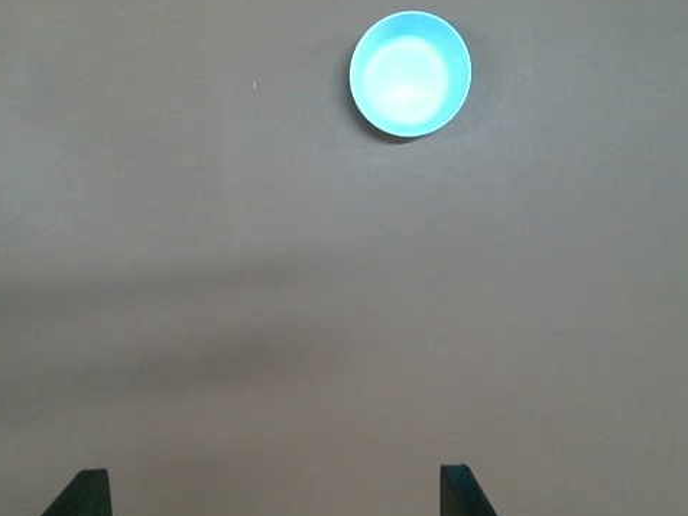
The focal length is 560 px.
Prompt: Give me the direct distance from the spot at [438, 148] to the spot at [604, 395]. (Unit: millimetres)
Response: 339 millimeters.

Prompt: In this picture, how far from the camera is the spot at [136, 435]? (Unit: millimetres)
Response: 643 millimeters.

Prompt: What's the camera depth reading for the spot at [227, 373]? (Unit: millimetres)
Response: 636 millimeters.

